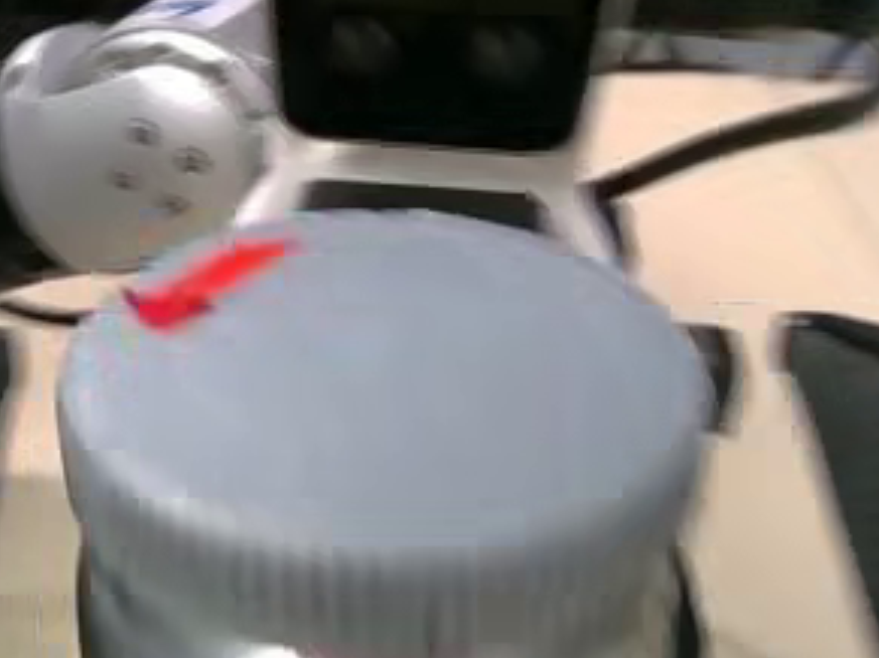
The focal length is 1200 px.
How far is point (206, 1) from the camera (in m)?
0.279
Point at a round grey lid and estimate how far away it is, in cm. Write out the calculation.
Position in the image: (424, 436)
Endpoints: (61, 428), (705, 428)
Size in the image = 705 - 61 = 644 px
Real size: about 4.3 cm
Distance = focal length * real size / size in the image = 1200 * 4.3 / 644 = 8.0 cm
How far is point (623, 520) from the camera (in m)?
0.072
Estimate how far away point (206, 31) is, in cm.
26.2
